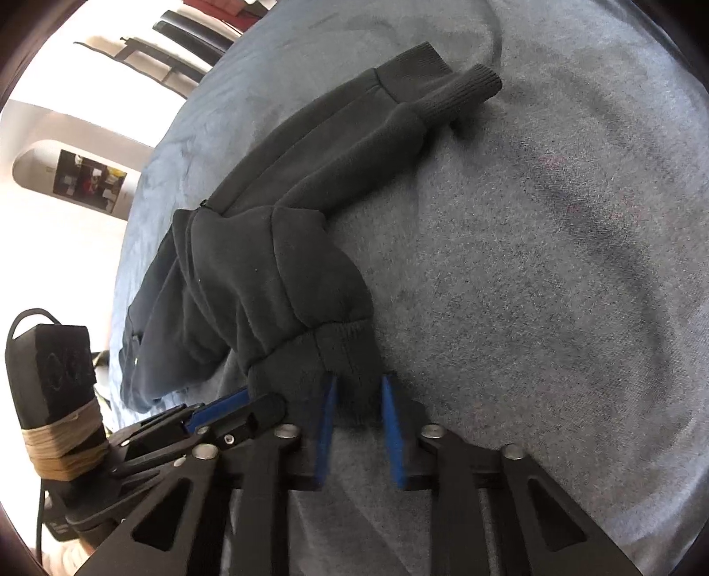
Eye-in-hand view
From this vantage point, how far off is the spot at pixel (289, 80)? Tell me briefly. 0.229 meters.
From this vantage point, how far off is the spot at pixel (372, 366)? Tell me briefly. 0.106 meters.
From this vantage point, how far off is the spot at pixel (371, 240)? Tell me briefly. 0.123 meters.
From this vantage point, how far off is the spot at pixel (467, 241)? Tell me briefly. 0.098 meters.
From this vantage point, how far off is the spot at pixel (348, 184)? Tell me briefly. 0.119 meters.
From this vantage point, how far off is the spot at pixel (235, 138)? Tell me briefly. 0.259 meters.
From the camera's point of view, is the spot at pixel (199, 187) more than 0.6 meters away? no
